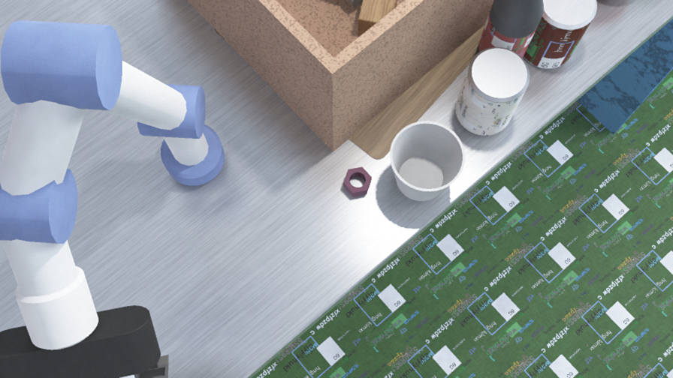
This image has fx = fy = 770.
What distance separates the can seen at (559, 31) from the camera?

About 37.2 in.

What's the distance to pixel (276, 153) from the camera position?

About 39.3 in.

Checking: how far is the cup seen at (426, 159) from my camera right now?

About 39.0 in.

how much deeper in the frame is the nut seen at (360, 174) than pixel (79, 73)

About 18.5 in.

